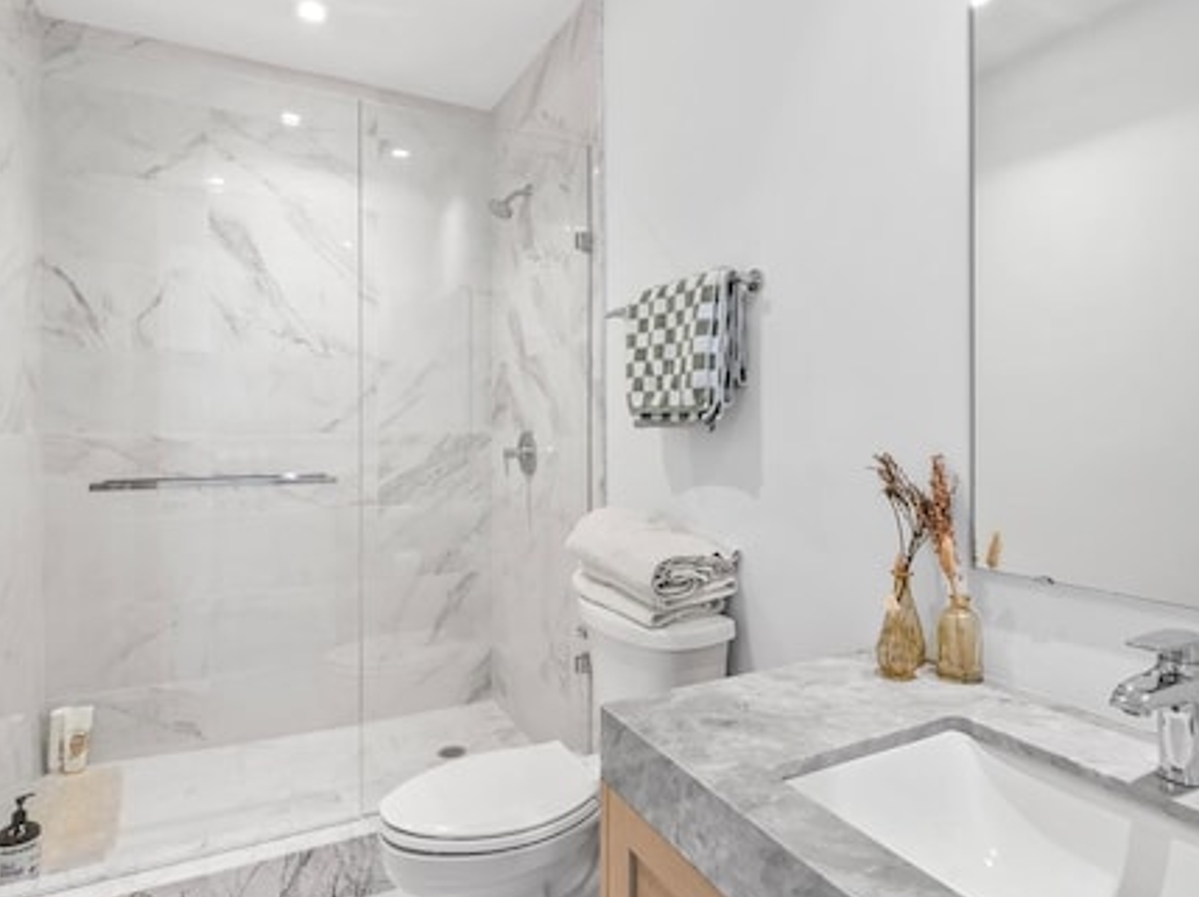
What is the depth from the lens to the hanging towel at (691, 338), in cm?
158.7
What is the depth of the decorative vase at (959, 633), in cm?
107.1
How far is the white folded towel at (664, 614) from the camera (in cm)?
156.2
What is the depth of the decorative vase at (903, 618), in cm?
110.2
